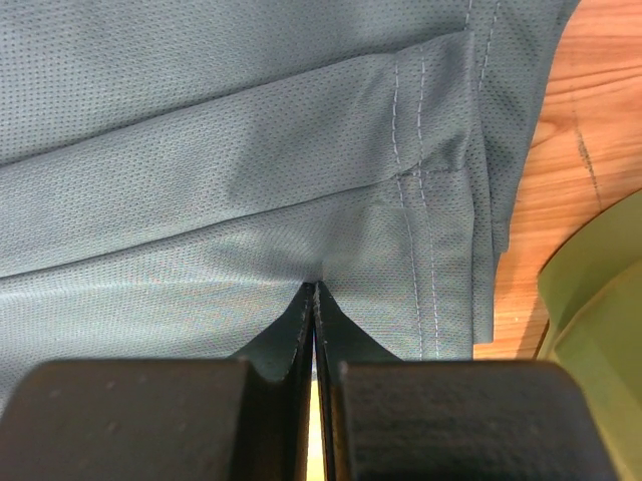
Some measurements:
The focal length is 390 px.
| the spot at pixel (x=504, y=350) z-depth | 7.2 inches |
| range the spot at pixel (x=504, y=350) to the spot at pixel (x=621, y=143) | 4.1 inches |
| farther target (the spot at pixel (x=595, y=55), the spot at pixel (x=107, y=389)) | The spot at pixel (x=595, y=55) |
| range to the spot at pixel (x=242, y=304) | 6.0 inches |
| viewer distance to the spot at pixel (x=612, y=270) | 4.8 inches |
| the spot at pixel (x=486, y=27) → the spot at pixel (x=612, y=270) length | 3.3 inches |
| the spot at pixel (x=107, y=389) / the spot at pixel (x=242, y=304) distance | 4.8 inches |
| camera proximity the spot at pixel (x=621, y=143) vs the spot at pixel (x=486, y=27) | The spot at pixel (x=486, y=27) |
